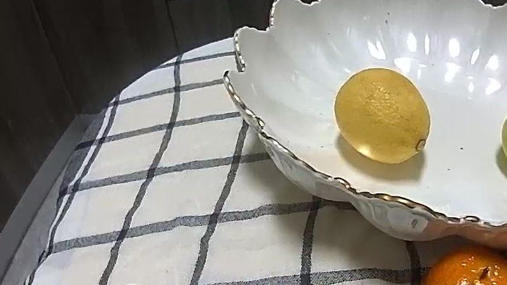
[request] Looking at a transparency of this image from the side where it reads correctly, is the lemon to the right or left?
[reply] right
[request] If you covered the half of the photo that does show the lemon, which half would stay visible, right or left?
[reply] left
